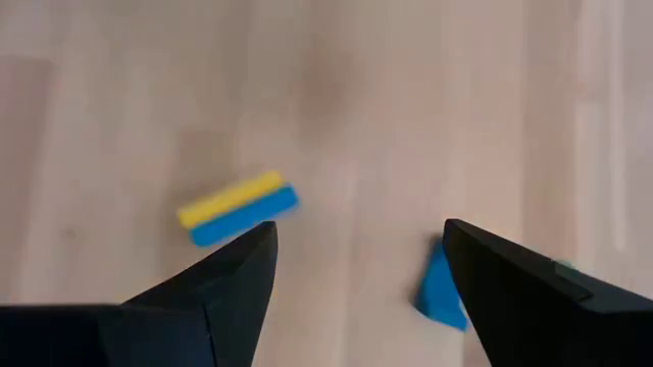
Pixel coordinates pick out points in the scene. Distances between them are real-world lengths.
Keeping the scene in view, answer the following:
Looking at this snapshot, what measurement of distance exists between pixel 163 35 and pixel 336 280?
0.236 meters

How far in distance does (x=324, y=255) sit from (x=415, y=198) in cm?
8.5

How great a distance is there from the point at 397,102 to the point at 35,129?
0.278 m

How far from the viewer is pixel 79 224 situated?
0.784 feet

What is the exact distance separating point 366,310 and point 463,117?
0.577 ft

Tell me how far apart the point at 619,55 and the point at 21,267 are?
0.519m

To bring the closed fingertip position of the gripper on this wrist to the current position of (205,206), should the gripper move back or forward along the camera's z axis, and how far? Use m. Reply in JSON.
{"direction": "forward", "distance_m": 0.116}

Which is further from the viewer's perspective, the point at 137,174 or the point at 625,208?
the point at 625,208

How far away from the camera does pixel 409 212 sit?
0.263m

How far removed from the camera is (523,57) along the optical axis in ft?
0.944

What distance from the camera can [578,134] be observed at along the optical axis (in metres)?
0.284

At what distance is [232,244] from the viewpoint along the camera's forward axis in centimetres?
8.6

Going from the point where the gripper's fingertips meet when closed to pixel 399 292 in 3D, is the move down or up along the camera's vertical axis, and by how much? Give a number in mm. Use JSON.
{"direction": "down", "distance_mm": 65}

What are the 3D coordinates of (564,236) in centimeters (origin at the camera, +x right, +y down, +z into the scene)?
(20.1, 4.3, 27.3)

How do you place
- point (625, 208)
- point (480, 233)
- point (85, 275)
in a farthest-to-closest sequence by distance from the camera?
point (625, 208) > point (85, 275) > point (480, 233)

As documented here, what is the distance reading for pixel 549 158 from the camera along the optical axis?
279mm

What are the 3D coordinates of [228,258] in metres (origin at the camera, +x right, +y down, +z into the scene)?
(-0.022, 0.017, 0.077)

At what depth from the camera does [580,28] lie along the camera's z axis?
29.6 centimetres

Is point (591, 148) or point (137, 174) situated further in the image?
point (591, 148)

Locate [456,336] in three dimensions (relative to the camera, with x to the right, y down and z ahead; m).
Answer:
(0.103, 0.119, 0.255)

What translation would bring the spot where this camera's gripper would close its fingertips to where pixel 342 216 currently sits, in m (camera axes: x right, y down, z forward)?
(0.004, 0.006, 0.148)

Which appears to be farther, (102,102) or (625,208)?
(625,208)

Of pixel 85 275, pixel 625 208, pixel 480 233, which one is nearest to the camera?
pixel 480 233

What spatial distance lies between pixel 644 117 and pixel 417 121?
8.26 inches

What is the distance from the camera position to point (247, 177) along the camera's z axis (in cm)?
25.4

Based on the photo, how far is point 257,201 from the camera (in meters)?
0.228

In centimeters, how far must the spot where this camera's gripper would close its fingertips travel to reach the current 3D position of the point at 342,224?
14.8
